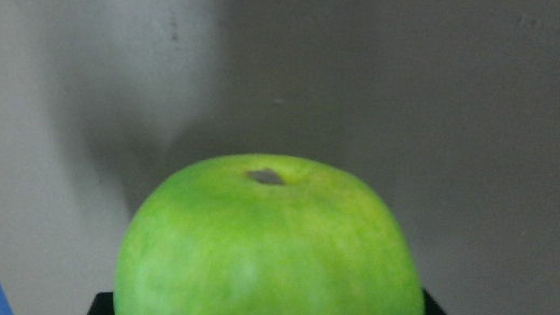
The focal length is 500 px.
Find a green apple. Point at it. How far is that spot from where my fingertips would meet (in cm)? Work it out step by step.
Where the fingertips would meet: pixel (257, 305), depth ≈ 16.0 cm
Green apple: pixel (270, 275), depth ≈ 11.3 cm
Ahead = object depth − fingertip depth = 11.3 − 16.0 = -4.7 cm
Right of the fingertips ≈ -0.1 cm
Down from the fingertips ≈ -2.4 cm
Distance = √(ahead² + right² + down²) = √((-4.7)² + (-0.1)² + (-2.4)²) = 5.3 cm
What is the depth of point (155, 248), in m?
0.125
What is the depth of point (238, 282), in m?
0.113
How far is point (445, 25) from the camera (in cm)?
14.6
